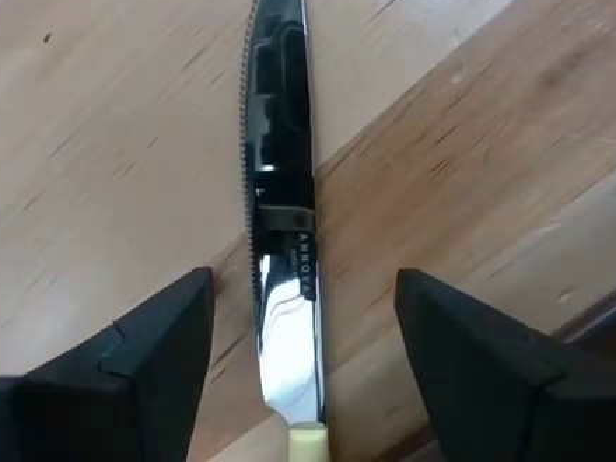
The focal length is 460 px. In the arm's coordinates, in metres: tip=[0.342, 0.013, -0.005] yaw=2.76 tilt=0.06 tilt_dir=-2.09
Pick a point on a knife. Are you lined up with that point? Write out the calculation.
Knife: pixel (282, 224)
Going straight down, the gripper lands at: (315, 292)
Gap right in the image ≈ -0.009 m
Gap up in the image ≈ 0.021 m
Image right, in the arm's axes = (cos(yaw), sin(yaw)) = (cos(2.76), sin(2.76)) = (-0.928, 0.372)
Image up, in the arm's axes = (-sin(yaw), cos(yaw)) = (-0.372, -0.928)
Move = gap right × image right + gap up × image up = -0.009 × (-0.928, 0.372) + 0.021 × (-0.372, -0.928) = (0.001, -0.023) m
Target = tip + move = (0.342, 0.013) + (0.001, -0.023) = (0.343, -0.010) m
Length of the move = √(0.001² + (-0.023)²) = 0.023 m
Lined up (within 0.02 m)? 0.023 ≥ 0.02, so no
